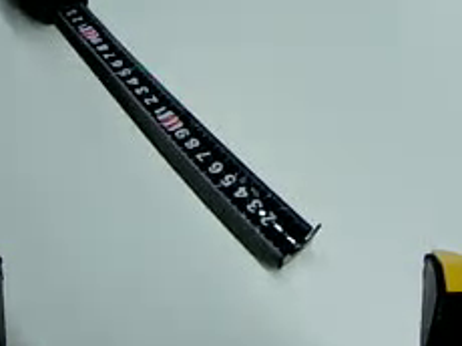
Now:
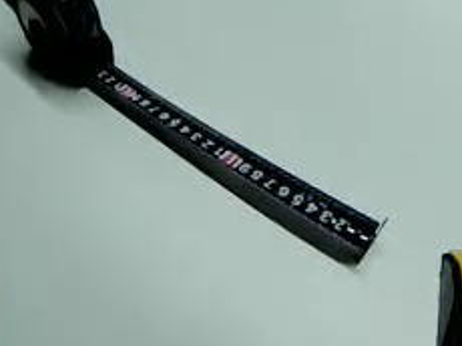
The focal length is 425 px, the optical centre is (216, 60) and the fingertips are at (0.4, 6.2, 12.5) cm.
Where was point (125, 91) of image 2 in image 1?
[88, 33]
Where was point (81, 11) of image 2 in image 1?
out of view
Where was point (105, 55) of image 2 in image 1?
out of view
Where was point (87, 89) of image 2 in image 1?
[54, 26]
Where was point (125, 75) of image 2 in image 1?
[92, 16]
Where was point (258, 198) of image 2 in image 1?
[188, 170]
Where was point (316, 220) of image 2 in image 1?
[242, 208]
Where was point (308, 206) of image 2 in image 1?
[238, 190]
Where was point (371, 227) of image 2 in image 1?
[302, 231]
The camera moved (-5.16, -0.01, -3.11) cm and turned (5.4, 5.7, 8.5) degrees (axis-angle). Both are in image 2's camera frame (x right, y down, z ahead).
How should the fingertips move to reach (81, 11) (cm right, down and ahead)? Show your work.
In image 1: out of view, so can't triangulate
Depth by eye ≈ 30.6 cm
Right of the camera ≈ -10.1 cm
Down from the camera ≈ -3.7 cm
From the fingertips = (right, down, depth) − fingertips = (-10.1, -3.7, 30.6) − (0.4, 6.2, 12.5) = (-10.5, -9.9, 18.1) cm
Between the fingers? no
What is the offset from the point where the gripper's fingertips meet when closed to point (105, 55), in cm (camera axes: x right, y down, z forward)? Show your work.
In image 1: out of view, so can't triangulate
Depth by eye ≈ 32.9 cm
Right of the camera ≈ -8.8 cm
Down from the camera ≈ -0.4 cm
From the fingertips = (right, down, depth) − fingertips = (-8.8, -0.4, 32.9) − (0.4, 6.2, 12.5) = (-9.2, -6.6, 20.4) cm
Between the fingers? no
